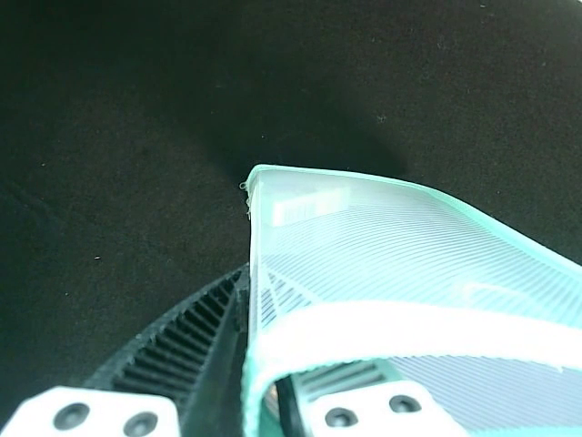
Taking depth into account, pixel <311, 31> and pixel <205, 354> are 174 millimetres apart.
Taking depth into account, pixel <55, 86> and pixel <33, 281> are 103 millimetres apart.
Taking depth into account, pixel <22, 139> and pixel <499, 213> are 262 millimetres apart.
From the look of it, pixel <55, 86> is 205 millimetres from the camera.
Of pixel <311, 31> and pixel <205, 354>, the more distant from the viewpoint is pixel <311, 31>.
Pixel <22, 139> lies at roughly 209 millimetres from the camera.
